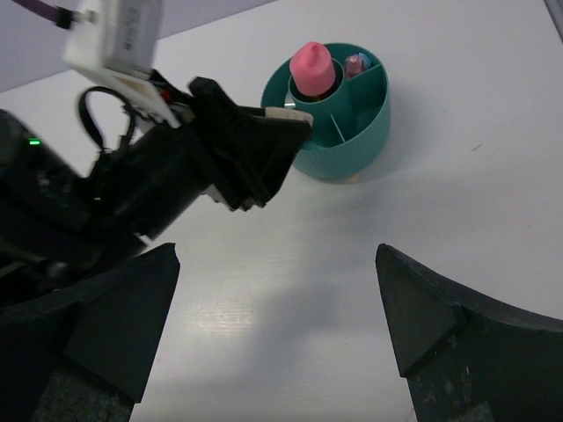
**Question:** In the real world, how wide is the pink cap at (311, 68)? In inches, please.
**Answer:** 1.6 inches

